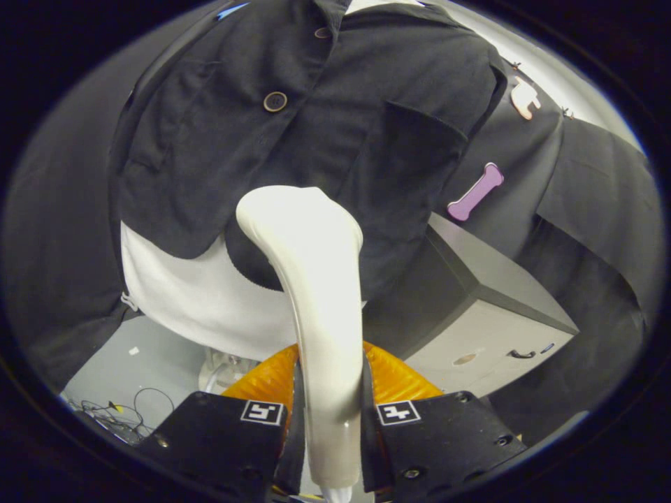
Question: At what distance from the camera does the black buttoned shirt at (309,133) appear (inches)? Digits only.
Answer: 6.6

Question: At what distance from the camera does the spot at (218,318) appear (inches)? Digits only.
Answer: 9.4

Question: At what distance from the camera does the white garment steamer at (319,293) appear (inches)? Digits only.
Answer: 4.4

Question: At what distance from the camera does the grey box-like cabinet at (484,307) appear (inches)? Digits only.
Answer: 7.4

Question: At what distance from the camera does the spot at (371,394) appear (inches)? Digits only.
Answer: 3.1

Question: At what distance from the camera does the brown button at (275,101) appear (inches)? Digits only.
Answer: 5.8

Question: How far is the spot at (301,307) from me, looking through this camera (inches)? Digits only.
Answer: 4.4

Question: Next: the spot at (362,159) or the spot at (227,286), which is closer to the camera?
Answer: spot at (362,159)

